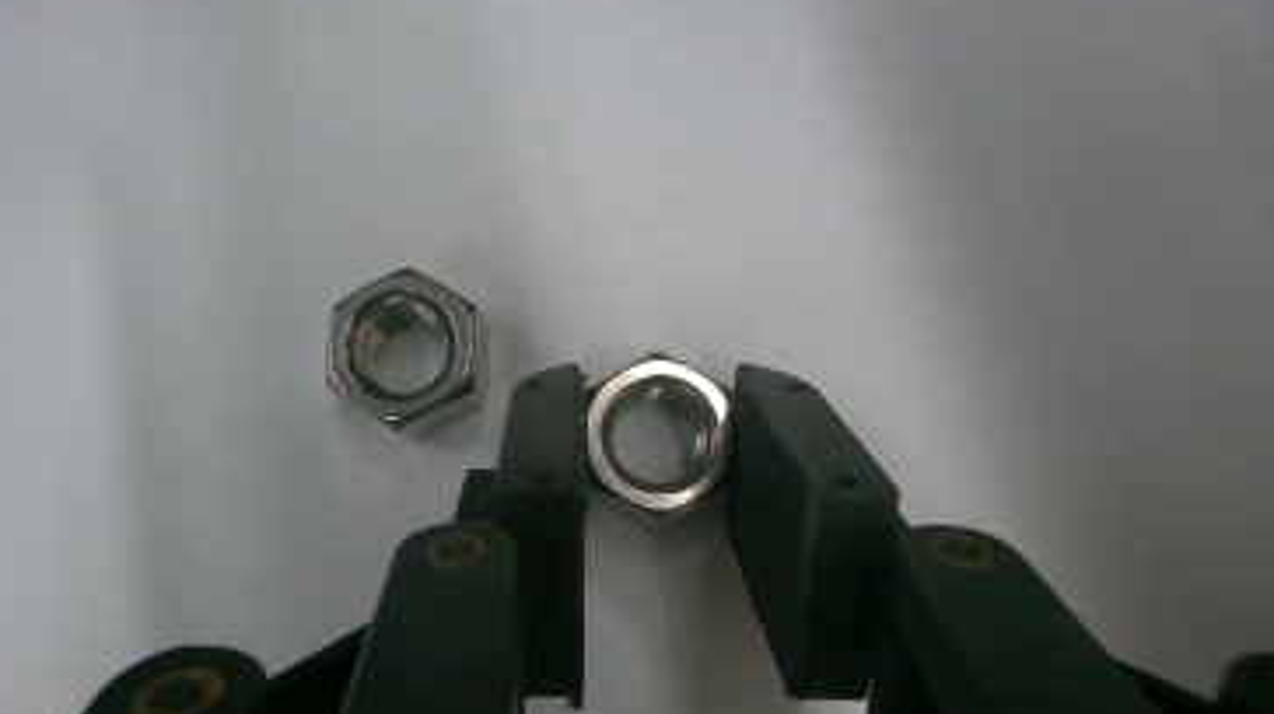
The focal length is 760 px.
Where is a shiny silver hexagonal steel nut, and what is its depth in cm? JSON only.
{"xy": [656, 379], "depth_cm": 9.3}
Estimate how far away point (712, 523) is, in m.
0.109
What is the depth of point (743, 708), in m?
0.105
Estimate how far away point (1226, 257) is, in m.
0.116
